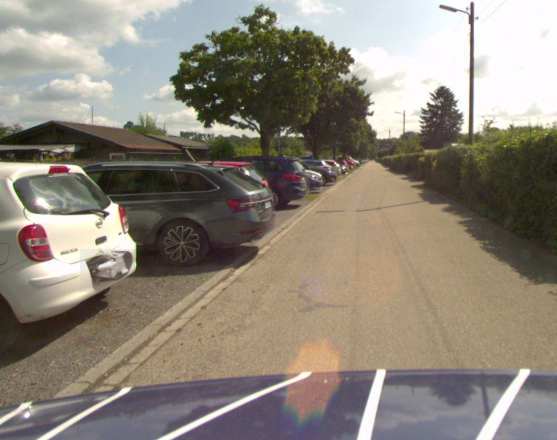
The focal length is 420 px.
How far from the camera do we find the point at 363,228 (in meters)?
9.76

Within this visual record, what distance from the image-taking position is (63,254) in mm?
4226

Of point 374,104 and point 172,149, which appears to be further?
point 374,104

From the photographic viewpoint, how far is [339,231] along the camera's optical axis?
31.6 feet

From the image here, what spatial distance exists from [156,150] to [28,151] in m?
5.18

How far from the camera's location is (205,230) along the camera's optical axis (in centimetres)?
635

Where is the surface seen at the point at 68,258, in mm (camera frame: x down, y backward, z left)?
(289, -4270, 1702)

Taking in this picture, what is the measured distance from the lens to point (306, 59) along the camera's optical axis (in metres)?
14.1

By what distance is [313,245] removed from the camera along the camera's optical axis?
8309 mm

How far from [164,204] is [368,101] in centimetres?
2379

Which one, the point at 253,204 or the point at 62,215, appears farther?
the point at 253,204

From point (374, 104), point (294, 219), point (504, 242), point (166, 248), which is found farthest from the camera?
point (374, 104)

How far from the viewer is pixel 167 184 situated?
6.61m

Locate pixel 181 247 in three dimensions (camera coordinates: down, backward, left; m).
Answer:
(0.35, -6.64, 1.27)

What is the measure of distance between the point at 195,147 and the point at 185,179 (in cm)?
2178

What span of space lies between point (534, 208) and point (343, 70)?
10.5 metres

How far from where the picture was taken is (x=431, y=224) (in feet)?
32.1

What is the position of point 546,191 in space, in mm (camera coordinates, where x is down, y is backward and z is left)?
(-392, -6017, -4255)

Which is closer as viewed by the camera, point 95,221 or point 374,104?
point 95,221

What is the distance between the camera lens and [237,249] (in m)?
6.48

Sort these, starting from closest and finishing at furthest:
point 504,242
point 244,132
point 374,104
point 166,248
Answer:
point 166,248 < point 504,242 < point 244,132 < point 374,104

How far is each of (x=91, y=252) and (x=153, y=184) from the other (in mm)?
2254

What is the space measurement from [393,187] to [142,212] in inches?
647
